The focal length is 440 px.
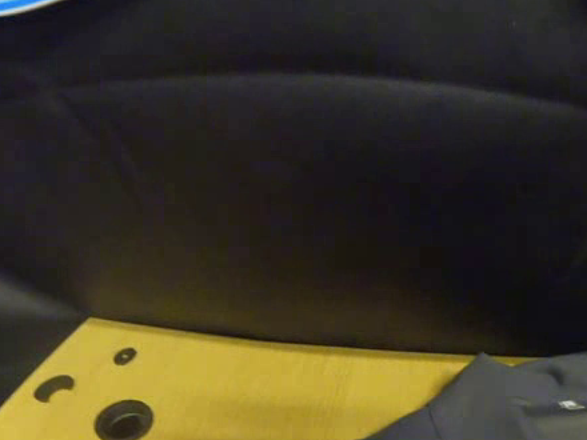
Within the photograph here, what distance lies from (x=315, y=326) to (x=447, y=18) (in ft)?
0.891

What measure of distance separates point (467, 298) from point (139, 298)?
28.2 cm

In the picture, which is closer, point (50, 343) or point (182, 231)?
point (182, 231)

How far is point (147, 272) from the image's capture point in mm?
337

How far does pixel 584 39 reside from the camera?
5.87 inches

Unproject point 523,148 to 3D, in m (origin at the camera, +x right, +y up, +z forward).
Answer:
(0.114, 0.046, 0.193)

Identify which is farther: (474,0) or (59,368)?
(59,368)

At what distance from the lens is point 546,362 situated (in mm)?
284

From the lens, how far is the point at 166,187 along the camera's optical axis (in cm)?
26.7

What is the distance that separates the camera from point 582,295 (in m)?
0.244

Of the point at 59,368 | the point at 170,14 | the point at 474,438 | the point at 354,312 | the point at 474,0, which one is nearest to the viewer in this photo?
the point at 474,0

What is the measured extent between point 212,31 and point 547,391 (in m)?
0.347

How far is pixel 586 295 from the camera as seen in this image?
243 millimetres

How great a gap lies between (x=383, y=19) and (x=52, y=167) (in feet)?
0.795

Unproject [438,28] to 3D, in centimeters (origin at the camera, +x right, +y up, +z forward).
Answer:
(6.0, 10.2, 17.0)

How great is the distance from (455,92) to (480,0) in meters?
0.054

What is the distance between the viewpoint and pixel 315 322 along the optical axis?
33.3cm

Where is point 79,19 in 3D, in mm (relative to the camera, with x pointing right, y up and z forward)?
(-130, 136, 201)

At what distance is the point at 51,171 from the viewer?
0.918 ft

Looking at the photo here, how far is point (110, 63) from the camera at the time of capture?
0.216 m

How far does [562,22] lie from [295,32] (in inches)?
4.86

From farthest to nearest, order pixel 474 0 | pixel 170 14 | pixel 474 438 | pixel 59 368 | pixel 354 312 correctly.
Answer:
pixel 59 368 → pixel 354 312 → pixel 474 438 → pixel 170 14 → pixel 474 0

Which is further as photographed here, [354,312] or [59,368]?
[59,368]
